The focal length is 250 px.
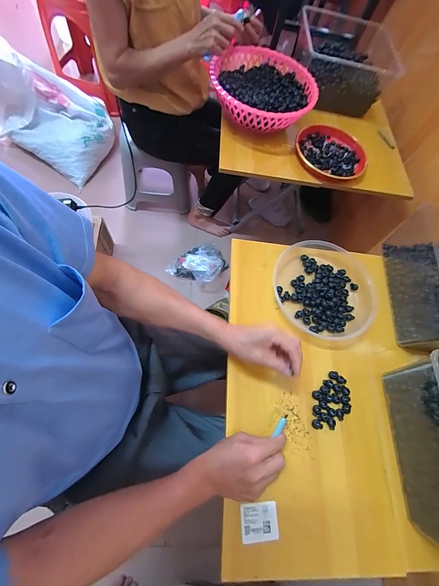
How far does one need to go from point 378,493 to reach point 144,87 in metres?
1.095

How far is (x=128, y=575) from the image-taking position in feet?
2.313

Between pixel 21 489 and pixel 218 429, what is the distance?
1.272 feet

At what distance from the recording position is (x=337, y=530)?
396mm

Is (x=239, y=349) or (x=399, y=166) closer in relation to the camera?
(x=239, y=349)

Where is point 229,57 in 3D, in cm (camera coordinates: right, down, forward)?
(3.0, -72.3, 76.6)

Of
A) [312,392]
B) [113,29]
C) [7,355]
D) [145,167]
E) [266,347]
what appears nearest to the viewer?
[7,355]

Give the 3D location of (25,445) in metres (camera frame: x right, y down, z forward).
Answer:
(-0.171, 0.134, 0.219)

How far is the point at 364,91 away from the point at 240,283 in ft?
2.568

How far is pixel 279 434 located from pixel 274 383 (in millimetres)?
90

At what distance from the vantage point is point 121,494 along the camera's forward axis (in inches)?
14.03

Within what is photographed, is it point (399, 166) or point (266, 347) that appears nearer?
point (266, 347)

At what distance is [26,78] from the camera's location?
1044 millimetres

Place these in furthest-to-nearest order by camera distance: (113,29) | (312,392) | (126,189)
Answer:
(126,189), (113,29), (312,392)

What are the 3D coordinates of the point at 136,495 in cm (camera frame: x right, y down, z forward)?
(-11.8, 28.8, 35.5)

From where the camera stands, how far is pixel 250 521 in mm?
397

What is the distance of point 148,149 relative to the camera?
93.7cm

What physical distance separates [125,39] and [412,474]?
1.099m

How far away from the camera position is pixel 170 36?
595 millimetres

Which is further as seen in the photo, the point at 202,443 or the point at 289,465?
the point at 202,443

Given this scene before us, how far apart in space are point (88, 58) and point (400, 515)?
233.9 centimetres

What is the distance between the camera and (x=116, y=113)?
4.562 feet

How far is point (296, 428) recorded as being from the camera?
0.459 meters
